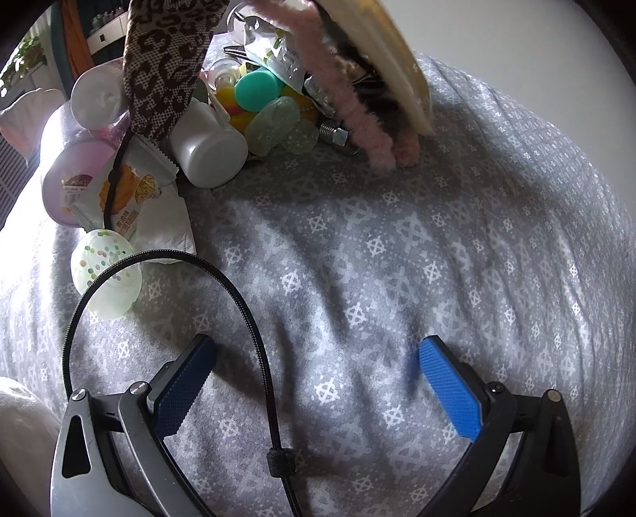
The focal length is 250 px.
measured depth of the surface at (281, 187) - 0.150 meters
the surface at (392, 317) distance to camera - 0.118 meters
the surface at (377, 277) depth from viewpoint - 0.127 meters
